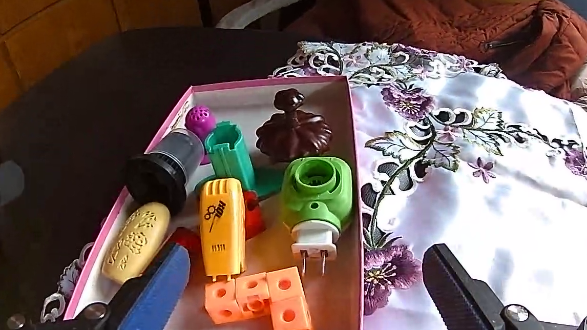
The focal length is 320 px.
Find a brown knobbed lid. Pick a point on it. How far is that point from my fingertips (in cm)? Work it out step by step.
Where the fingertips would meet: at (307, 243), depth ≈ 12.9 cm
Brown knobbed lid: at (292, 129), depth ≈ 25.7 cm
Forward = object depth - fingertip depth = 25.7 - 12.9 = 12.8 cm
Right of the fingertips ≈ -1.1 cm
Down from the fingertips ≈ -5.9 cm
Straight-line distance = √(forward² + right² + down²) = √(12.8² + (-1.1)² + (-5.9)²) = 14.1 cm
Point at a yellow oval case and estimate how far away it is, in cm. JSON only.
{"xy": [136, 242], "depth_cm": 19.5}
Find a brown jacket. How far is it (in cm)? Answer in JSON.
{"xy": [461, 24], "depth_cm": 61.2}
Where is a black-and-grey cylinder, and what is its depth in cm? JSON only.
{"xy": [159, 176], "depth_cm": 22.5}
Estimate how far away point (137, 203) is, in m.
0.24
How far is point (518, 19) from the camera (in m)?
0.55
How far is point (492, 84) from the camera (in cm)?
37.1
